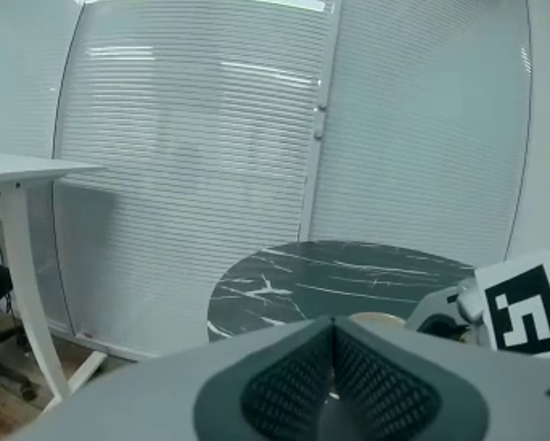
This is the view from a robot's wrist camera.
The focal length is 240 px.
- which farther pixel 179,47 or pixel 135,271: pixel 135,271
- camera-to-pixel 518,227 distance (cm): 84.1
- 3D distance between pixel 179,47 and pixel 222,2 (cm): 24.2
- pixel 164,319 camera distance (cm): 103.7
